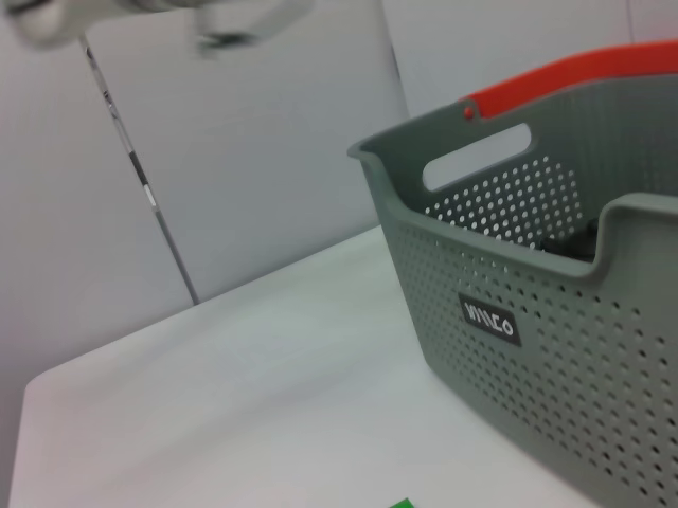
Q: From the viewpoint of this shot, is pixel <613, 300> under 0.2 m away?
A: Nope
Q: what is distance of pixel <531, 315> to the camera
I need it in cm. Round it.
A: 33 cm
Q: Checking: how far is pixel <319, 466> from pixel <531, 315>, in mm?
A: 216 mm
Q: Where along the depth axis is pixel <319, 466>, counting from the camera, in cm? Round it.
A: 47 cm
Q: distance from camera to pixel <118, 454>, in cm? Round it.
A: 57 cm
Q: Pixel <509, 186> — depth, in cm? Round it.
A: 57 cm
